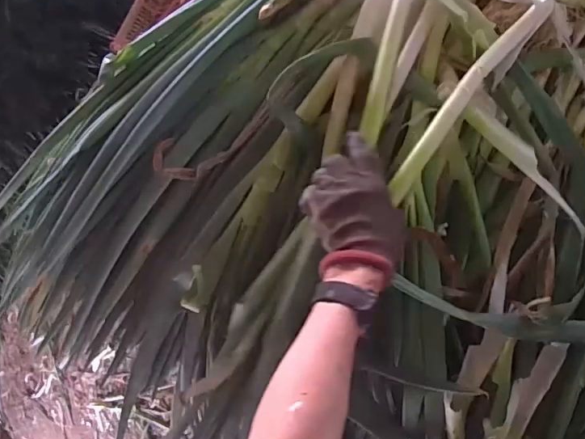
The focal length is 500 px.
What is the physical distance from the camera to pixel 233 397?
2.019 feet

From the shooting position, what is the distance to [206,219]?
2.161 feet

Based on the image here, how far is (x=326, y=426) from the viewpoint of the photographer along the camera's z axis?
36.3 cm

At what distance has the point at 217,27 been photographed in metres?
0.616

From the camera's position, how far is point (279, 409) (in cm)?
35.9

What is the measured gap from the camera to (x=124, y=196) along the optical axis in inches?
25.44

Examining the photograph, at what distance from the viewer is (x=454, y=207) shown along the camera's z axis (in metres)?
0.596

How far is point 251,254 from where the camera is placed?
2.087ft

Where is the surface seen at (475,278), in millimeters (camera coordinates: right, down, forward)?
(231, 74, 599)

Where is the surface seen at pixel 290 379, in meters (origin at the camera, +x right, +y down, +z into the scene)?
(-0.004, 0.126, 0.384)

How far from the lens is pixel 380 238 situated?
0.492 m

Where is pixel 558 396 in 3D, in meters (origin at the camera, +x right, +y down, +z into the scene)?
(0.344, 0.235, 0.561)
